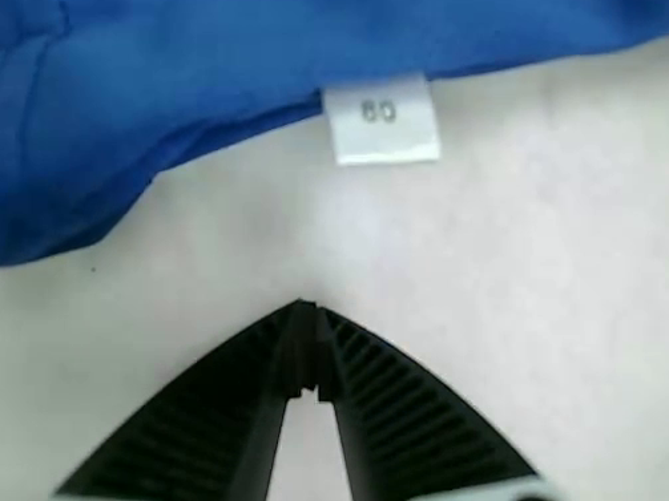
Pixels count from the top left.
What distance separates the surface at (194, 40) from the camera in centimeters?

10.5cm

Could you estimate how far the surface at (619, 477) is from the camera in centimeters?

12.9cm

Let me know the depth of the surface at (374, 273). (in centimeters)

12.2cm

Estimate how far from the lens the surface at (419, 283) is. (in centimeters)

12.1cm

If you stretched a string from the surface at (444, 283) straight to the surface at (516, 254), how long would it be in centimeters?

1.5cm

